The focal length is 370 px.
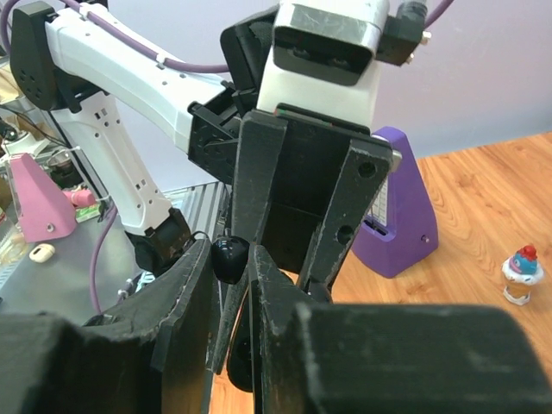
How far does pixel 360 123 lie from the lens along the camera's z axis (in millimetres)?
189

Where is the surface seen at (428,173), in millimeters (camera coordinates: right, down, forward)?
(286, -63, 725)

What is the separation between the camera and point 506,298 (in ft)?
1.59

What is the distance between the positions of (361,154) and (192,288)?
107 millimetres

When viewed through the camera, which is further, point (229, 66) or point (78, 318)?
point (78, 318)

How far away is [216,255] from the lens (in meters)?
0.14

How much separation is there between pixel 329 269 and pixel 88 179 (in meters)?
0.82

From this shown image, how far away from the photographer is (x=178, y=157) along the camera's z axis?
0.84 meters

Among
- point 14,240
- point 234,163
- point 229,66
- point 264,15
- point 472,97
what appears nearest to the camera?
point 264,15

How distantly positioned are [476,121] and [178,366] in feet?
2.84

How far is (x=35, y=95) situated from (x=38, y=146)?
3.611 ft

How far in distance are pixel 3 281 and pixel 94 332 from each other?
91.5cm

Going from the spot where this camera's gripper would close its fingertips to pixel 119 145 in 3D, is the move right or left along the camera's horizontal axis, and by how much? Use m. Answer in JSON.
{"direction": "left", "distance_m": 0.181}

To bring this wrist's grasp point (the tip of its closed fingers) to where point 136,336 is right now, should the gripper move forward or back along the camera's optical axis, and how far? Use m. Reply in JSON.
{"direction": "back", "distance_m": 0.103}

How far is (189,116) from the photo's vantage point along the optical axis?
0.30 metres

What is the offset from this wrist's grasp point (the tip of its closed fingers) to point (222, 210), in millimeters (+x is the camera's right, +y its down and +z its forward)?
(-102, -11, 663)

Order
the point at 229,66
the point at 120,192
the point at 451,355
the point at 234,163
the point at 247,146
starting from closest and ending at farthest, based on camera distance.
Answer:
the point at 451,355
the point at 247,146
the point at 229,66
the point at 234,163
the point at 120,192

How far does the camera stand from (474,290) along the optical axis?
50.5 cm

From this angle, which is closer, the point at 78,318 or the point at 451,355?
the point at 451,355

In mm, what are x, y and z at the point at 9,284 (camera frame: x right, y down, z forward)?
(-564, 163, 734)

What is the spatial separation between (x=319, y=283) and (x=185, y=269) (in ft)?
0.29

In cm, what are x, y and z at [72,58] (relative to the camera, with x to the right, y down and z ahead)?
(-19.7, -14.4, 34.1)

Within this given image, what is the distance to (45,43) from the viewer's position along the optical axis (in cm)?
34.0

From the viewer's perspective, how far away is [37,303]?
66.6cm

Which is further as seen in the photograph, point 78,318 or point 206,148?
point 78,318

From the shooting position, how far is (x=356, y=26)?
144mm

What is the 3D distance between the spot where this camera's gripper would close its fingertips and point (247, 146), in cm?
5.4
